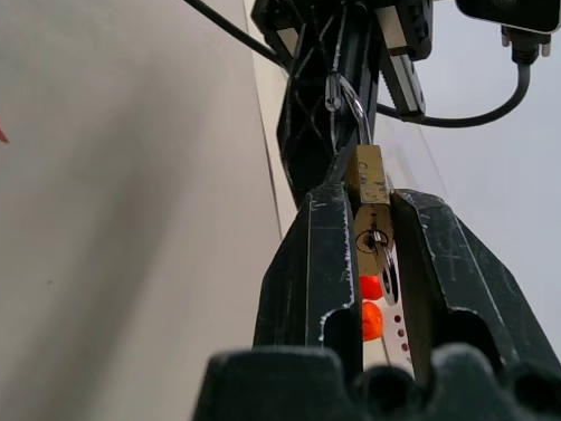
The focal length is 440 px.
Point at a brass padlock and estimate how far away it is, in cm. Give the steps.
Location: (367, 185)
Edge pixels: (361, 145), (380, 273)
Size in pixels = sqrt((380 - 361)^2 + (273 - 145)^2) = 129 px
Physical size: about 3.1 cm
Depth = focal length * physical size / size in pixels = 440 * 3.1 / 129 = 10.6 cm
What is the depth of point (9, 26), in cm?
19.7
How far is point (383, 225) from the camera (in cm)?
9.8
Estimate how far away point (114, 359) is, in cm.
19.0
